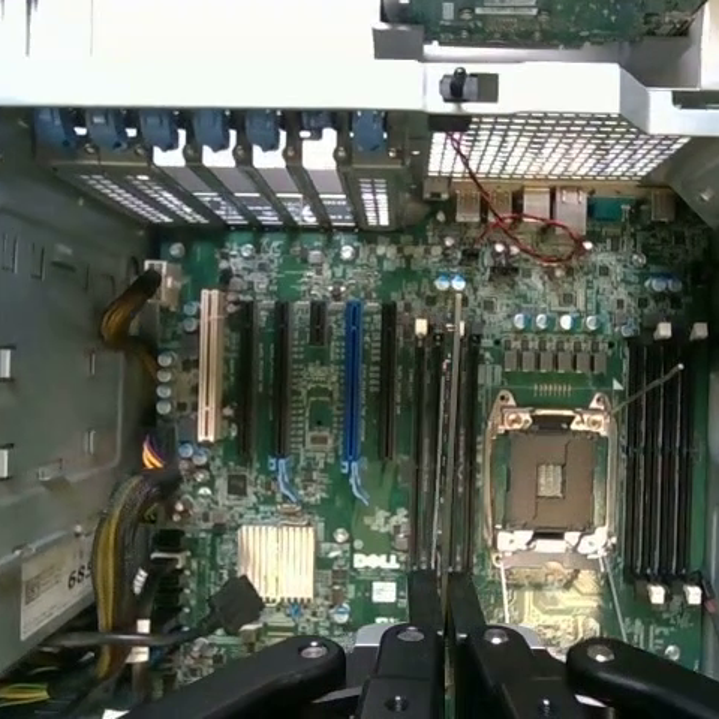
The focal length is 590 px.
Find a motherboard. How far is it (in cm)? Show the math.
Position in the image: (319, 352)
Edges: (175, 441), (705, 426)
Size in the image = sqrt((705 - 175)**2 + (441 - 426)**2) = 530 px
Real size ~ 31.0 cm
Distance from the camera = focal length * real size / size in the image = 590 * 31.0 / 530 = 34.5 cm
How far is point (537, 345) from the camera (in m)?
0.346
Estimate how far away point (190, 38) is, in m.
0.365
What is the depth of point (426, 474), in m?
0.344
